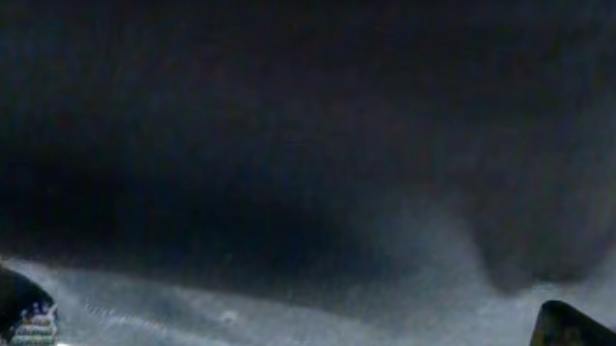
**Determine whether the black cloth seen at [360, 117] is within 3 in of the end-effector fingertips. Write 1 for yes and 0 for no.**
1

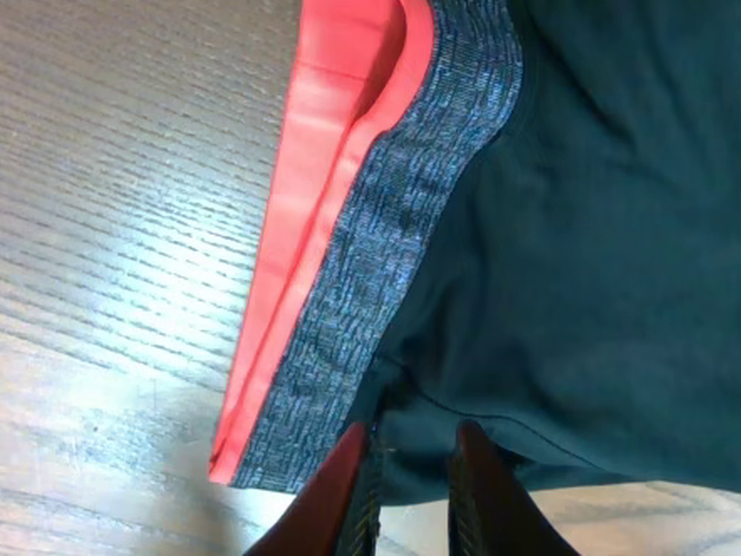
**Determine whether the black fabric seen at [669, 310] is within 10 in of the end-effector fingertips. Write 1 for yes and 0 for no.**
1

